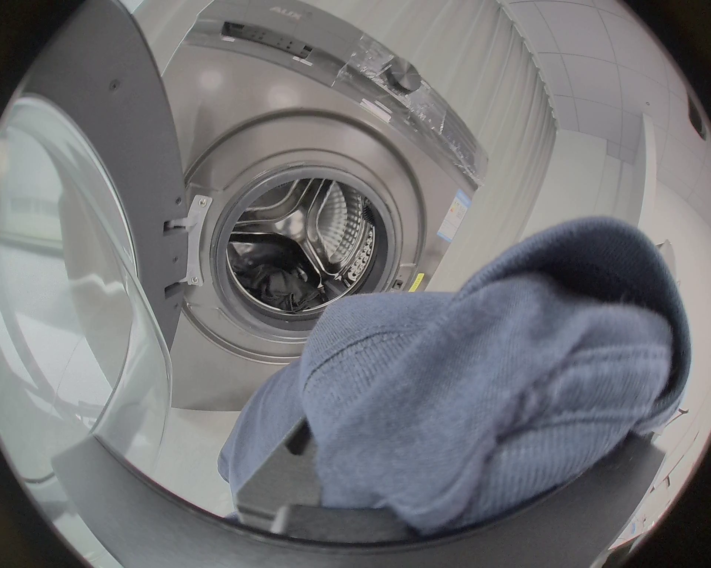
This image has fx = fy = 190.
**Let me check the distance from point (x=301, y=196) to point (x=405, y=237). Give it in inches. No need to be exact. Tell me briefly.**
Just about 12 in.

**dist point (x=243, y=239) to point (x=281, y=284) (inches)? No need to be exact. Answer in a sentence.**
My estimate is 8 in.

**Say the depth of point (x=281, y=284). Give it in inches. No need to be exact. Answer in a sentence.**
It's roughly 18 in from the lens.

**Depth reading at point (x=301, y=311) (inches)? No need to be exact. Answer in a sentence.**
It's 17 in away.

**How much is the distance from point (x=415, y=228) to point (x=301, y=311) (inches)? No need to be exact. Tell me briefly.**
Somewhere around 12 in.

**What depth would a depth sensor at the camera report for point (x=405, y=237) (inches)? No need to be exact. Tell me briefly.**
14 in from the camera.

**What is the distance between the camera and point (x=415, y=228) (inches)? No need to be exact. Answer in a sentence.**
The camera is 14 in from point (x=415, y=228).

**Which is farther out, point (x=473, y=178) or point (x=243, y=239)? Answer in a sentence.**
Point (x=243, y=239) is the more distant one.

